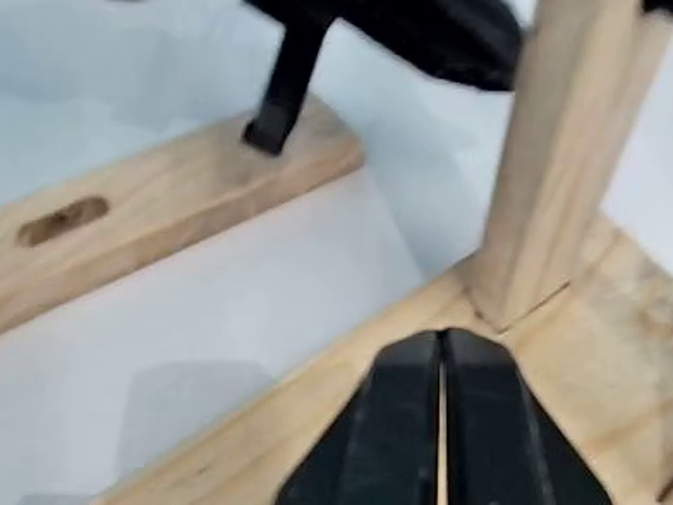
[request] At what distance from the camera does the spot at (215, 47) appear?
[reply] 28.0 cm
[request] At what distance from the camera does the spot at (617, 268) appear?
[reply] 17.5 cm
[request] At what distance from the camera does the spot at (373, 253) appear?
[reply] 21.3 cm
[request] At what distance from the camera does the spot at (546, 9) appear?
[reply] 11.8 cm
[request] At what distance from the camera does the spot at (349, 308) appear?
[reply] 19.9 cm
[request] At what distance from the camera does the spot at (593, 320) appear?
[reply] 16.5 cm
